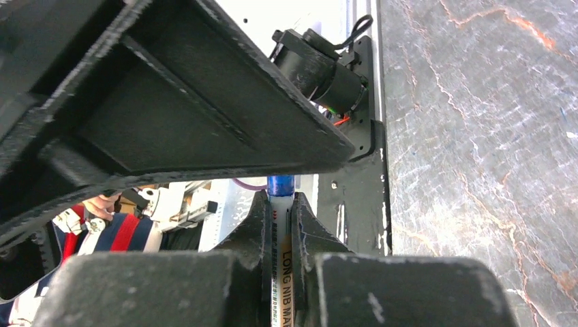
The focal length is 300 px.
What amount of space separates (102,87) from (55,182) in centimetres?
3.3

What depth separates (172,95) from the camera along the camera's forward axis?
9.0 centimetres

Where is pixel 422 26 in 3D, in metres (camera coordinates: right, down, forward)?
(0.171, -0.174, 0.368)

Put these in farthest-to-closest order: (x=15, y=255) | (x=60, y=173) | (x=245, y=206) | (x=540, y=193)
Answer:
(x=245, y=206), (x=540, y=193), (x=15, y=255), (x=60, y=173)

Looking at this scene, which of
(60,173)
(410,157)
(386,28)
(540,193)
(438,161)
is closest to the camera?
(60,173)

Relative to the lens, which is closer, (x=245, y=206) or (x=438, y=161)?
(x=438, y=161)

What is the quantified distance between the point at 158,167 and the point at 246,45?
4.7cm

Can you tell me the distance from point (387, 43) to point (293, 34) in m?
0.161

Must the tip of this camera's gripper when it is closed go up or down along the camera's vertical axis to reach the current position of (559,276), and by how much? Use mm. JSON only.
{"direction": "down", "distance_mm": 60}

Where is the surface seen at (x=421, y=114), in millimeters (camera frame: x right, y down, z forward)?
(151, -56, 330)

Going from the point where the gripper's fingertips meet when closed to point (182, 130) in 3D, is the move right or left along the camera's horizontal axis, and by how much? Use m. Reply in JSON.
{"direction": "left", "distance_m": 0.032}

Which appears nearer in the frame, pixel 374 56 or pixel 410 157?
pixel 410 157

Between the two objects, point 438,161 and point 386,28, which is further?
point 386,28

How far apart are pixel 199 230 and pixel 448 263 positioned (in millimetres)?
894

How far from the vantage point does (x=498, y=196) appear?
0.243 metres

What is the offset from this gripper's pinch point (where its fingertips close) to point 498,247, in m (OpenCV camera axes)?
(0.170, 0.050, 0.083)

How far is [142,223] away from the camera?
3.178 feet

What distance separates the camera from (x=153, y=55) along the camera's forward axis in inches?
3.30

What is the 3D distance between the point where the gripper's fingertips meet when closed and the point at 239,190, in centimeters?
52.8

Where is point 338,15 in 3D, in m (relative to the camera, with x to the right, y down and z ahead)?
(0.094, -0.274, 0.539)

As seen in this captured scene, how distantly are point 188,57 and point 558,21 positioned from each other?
1.035ft

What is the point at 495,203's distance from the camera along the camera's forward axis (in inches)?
9.63

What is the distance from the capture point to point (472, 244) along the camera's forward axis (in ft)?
0.818

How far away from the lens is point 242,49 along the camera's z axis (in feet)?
0.291

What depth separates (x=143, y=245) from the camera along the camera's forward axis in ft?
3.091

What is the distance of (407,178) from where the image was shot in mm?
321

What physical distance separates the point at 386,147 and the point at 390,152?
0.034ft
